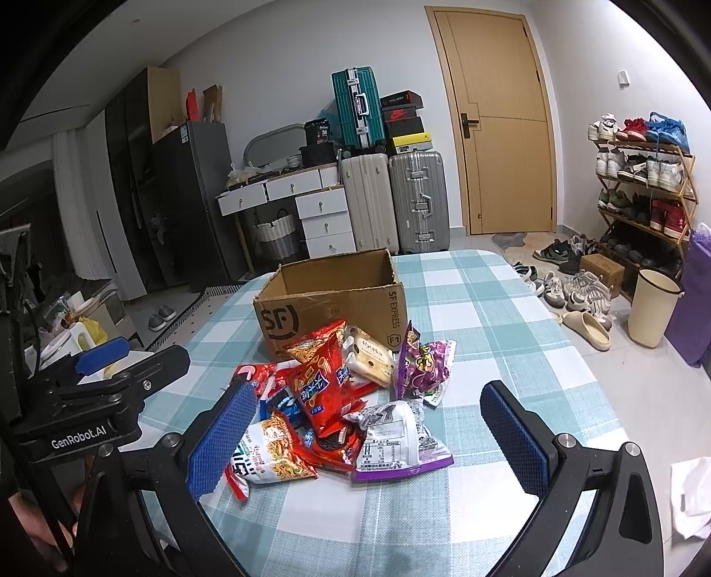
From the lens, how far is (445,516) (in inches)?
6.83

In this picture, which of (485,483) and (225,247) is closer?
(485,483)

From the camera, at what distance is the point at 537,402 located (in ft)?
0.828

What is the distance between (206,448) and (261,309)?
11.32 inches

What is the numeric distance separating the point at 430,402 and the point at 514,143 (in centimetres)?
231.7

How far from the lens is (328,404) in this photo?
0.240m

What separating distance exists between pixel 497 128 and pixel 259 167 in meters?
1.929

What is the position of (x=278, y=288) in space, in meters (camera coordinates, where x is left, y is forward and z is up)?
(0.152, 0.444, 0.032)

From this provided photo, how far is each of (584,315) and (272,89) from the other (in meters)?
2.538

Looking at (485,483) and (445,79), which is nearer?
(485,483)

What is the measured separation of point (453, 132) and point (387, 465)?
2.238m

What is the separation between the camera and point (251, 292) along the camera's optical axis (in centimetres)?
66.7

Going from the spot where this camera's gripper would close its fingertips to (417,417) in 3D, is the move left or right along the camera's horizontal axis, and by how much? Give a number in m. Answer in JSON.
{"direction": "right", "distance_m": 0.043}

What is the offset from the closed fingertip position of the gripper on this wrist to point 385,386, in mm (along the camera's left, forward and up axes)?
(-20, 178, -55)

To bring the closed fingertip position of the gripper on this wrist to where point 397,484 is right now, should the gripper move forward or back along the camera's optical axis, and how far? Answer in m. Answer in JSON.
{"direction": "forward", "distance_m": 0.082}

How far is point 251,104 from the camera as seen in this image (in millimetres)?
1615

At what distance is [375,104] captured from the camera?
54.26 inches

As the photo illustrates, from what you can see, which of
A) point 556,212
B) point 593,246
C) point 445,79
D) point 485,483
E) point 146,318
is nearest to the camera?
point 485,483

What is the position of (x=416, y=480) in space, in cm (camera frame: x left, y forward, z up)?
(-4.4, 21.1, -15.9)

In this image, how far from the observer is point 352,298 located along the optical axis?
32.4 cm

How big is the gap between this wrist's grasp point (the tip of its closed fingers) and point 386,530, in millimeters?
157

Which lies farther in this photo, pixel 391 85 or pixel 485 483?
pixel 391 85

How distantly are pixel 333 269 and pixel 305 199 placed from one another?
55.59 inches

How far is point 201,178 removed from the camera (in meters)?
1.519

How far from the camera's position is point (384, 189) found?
1.603m

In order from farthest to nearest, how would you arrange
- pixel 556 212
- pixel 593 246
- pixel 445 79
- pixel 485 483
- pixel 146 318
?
pixel 556 212 → pixel 146 318 → pixel 445 79 → pixel 593 246 → pixel 485 483

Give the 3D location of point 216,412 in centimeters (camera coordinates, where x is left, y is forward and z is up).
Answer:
(5.3, 8.0, -3.7)
